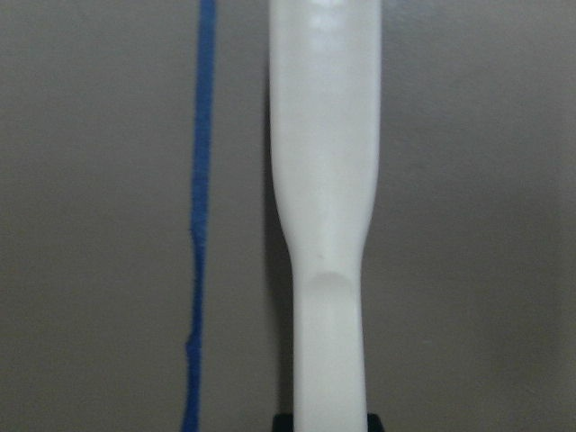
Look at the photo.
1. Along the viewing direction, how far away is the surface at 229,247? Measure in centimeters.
about 22.8 centimeters
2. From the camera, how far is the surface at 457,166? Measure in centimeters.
about 21.6 centimeters
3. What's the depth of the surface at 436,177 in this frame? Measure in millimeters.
about 217 millimeters
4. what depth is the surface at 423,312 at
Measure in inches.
about 8.6 inches
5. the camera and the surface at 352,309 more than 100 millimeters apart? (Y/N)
Y
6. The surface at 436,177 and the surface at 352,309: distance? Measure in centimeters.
about 9.8 centimeters
